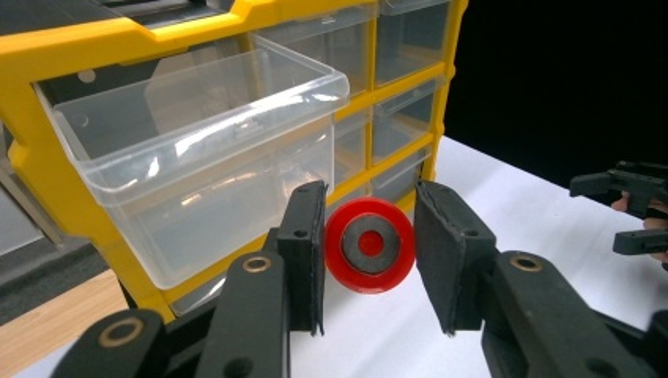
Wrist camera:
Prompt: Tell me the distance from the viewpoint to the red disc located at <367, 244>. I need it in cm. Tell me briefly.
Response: Estimated at 8.9 centimeters.

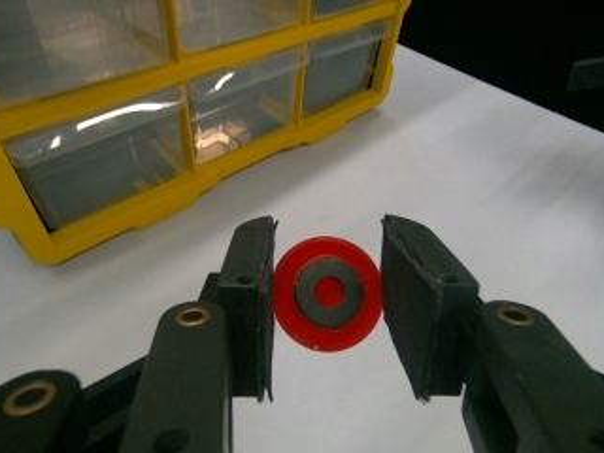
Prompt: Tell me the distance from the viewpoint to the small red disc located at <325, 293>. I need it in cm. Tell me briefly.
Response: Estimated at 9.0 centimeters.

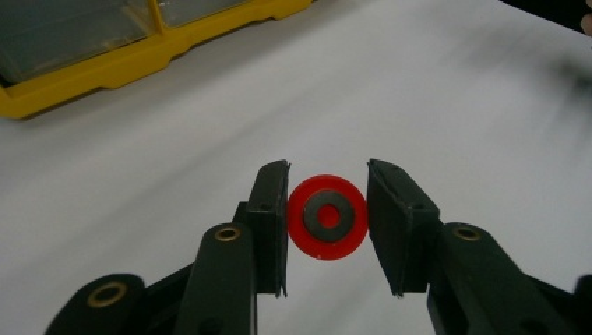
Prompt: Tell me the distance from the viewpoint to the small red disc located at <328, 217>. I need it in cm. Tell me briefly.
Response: Estimated at 8.9 centimeters.

